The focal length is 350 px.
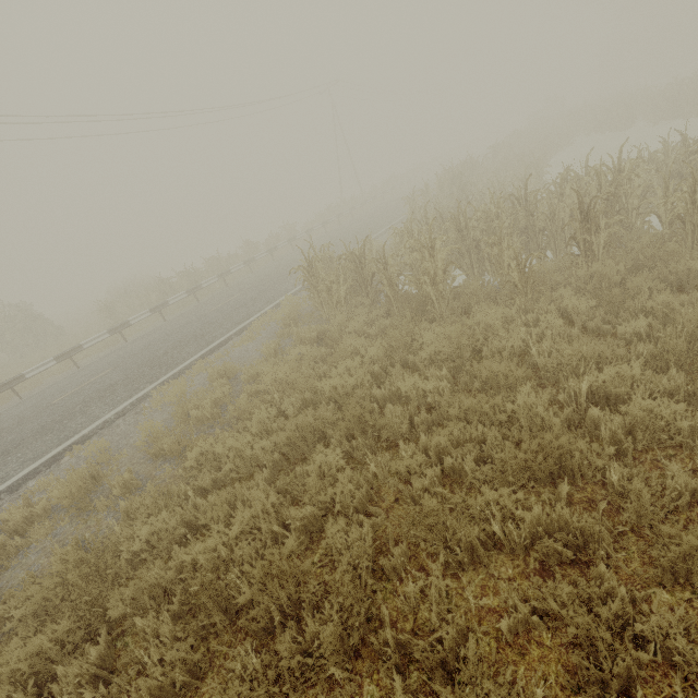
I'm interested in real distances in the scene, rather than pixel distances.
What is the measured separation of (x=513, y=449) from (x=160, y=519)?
4026 mm

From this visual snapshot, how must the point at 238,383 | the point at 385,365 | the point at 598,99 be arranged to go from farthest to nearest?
the point at 598,99, the point at 238,383, the point at 385,365

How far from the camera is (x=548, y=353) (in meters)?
4.72

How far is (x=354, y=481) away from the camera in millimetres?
3863

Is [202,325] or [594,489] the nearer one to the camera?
[594,489]

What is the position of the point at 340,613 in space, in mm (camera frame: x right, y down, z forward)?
(-60, 1942, 2562)

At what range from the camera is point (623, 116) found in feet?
71.7

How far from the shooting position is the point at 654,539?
2.45 meters

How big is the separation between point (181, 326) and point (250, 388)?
808cm

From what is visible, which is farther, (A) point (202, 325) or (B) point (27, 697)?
(A) point (202, 325)

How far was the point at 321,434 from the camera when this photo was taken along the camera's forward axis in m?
5.07

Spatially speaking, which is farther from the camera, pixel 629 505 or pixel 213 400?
pixel 213 400

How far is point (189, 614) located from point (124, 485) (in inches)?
104

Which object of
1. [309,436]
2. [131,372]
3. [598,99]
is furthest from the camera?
[598,99]

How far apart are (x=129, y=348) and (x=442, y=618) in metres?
14.0

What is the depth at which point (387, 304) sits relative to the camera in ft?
24.9

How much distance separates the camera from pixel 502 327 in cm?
557

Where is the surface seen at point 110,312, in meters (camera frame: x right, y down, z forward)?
(-12.67, -1.94, 18.56)

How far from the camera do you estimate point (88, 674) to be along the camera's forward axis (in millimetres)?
3037

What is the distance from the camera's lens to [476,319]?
570cm

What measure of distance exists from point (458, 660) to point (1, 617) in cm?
484

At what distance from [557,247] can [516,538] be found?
7191mm
